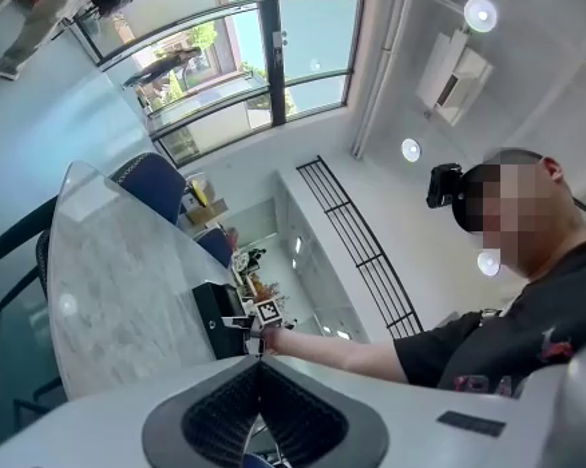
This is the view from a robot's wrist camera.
point <284, 129> camera range (metres): 4.18
line length point <384, 100> to point <284, 129> (metres): 2.37
foreground pick, point <129, 353> vs point <384, 100>: point <129, 353>
